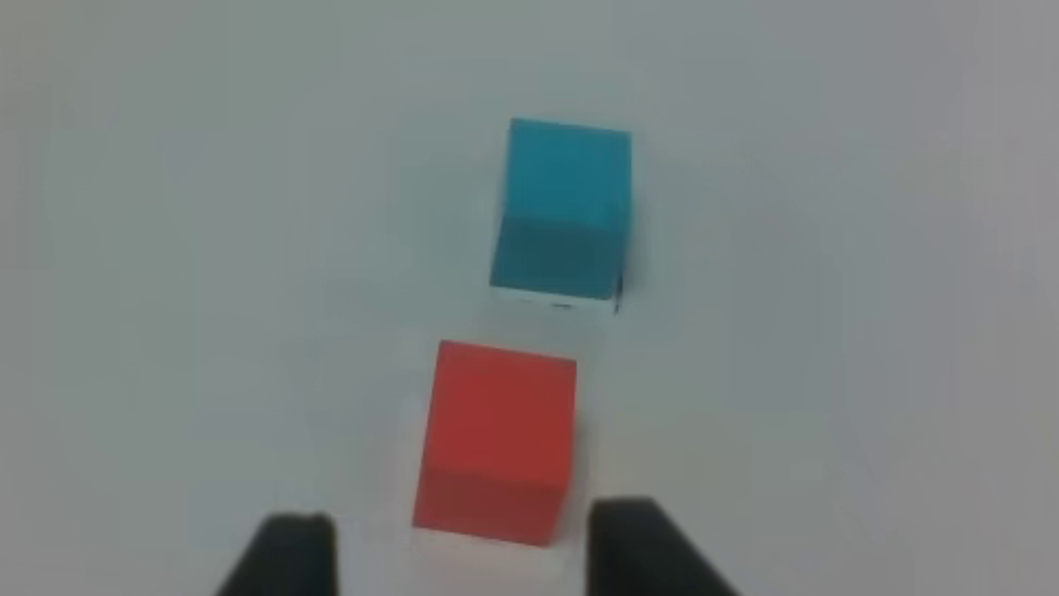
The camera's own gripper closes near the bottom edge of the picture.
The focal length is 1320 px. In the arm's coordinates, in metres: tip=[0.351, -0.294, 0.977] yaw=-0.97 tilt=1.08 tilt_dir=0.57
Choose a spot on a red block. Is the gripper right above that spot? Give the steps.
Red block: at (496, 463)
Going straight down, the gripper lands: below the image
Gap right in the image ≈ 0.031 m
Gap up in the image ≈ 0.120 m
Image right, in the arm's axes = (cos(yaw), sin(yaw)) = (cos(-0.97), sin(-0.97)) = (0.565, -0.825)
Image up, in the arm's axes = (-sin(yaw), cos(yaw)) = (0.825, 0.565)
Move = gap right · image right + gap up · image up = 0.031 · (0.565, -0.825) + 0.120 · (0.825, 0.565) = (0.117, 0.042) m
Target = tip + move = (0.351, -0.294) + (0.117, 0.042) = (0.468, -0.252) m
Length of the move = √(0.117² + 0.042²) = 0.124 m
Lined up (within 0.02 m)? 0.124 ≥ 0.02, so no
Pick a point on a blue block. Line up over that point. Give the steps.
Blue block: at (568, 211)
Going straight down, the gripper lands: below the image
Gap right in the image ≈ 0.058 m
Gap up in the image ≈ 0.209 m
Image right, in the arm's axes = (cos(yaw), sin(yaw)) = (cos(-0.97), sin(-0.97)) = (0.565, -0.825)
Image up, in the arm's axes = (-sin(yaw), cos(yaw)) = (0.825, 0.565)
Move = gap right · image right + gap up · image up = 0.058 · (0.565, -0.825) + 0.209 · (0.825, 0.565) = (0.205, 0.070) m
Target = tip + move = (0.351, -0.294) + (0.205, 0.070) = (0.556, -0.224) m
Length of the move = √(0.205² + 0.070²) = 0.217 m
Already lined up (within 0.02 m)? 0.217 ≥ 0.02, so no
